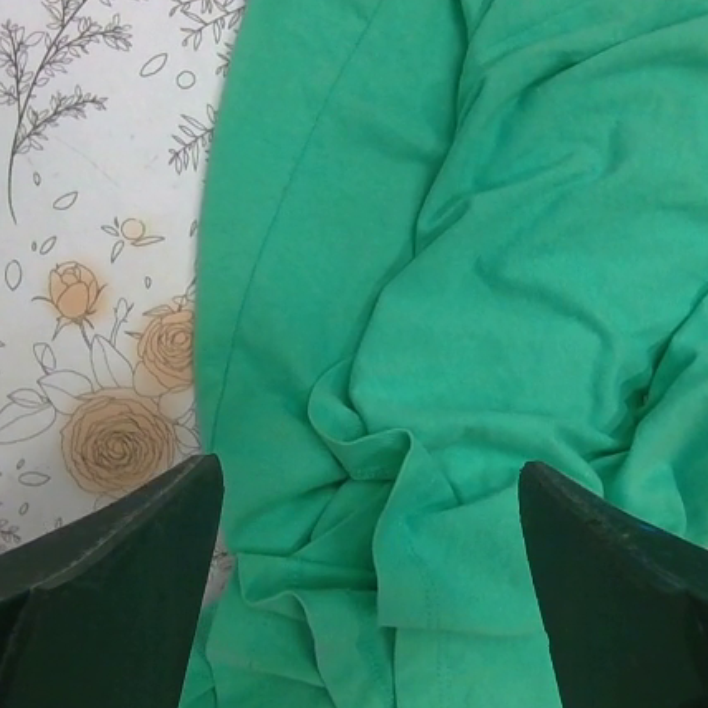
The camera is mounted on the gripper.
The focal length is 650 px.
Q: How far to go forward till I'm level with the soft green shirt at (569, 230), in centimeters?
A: To be level with the soft green shirt at (569, 230), the gripper must still advance 11.6 centimeters.
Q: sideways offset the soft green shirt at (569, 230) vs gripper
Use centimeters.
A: The sideways correction needed to align the end effector with the soft green shirt at (569, 230) is 7.2 centimeters to the right.
